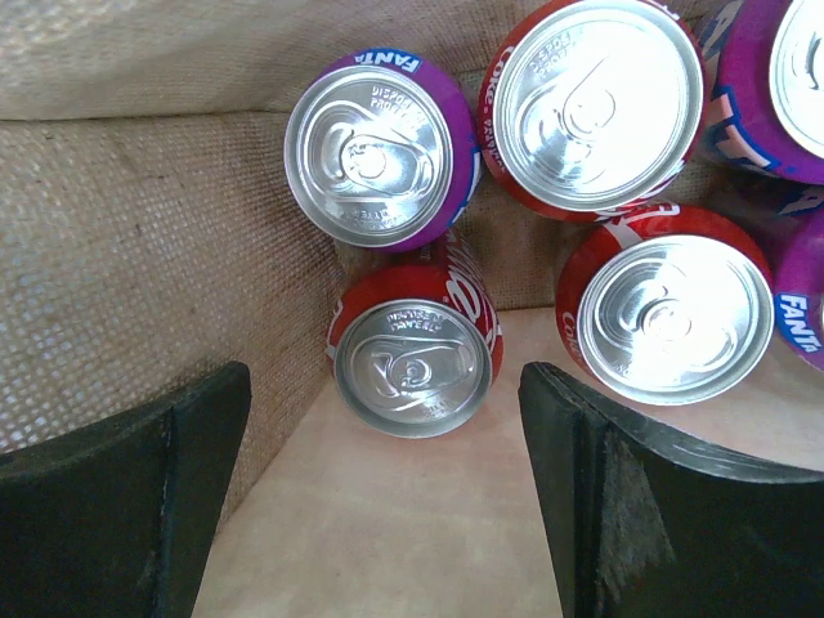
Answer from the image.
A grasp on the purple Fanta can at (381,153) requires a jaw opening of about 5.9 centimeters.
The depth of the red cola can at (594,90) is 13.5 centimeters.
Looking through the camera, the red Coca-Cola can at (413,340) is about 15.9 centimeters away.
The z-distance from the camera to the purple Fanta can at (381,153) is 15.2 centimeters.
